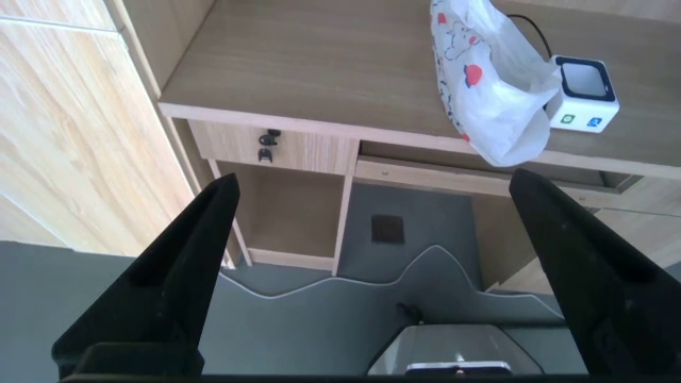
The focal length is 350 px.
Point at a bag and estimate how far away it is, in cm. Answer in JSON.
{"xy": [497, 80], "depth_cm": 41.0}
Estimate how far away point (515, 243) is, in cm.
93.2
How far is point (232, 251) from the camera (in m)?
0.98
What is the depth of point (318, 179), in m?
1.13
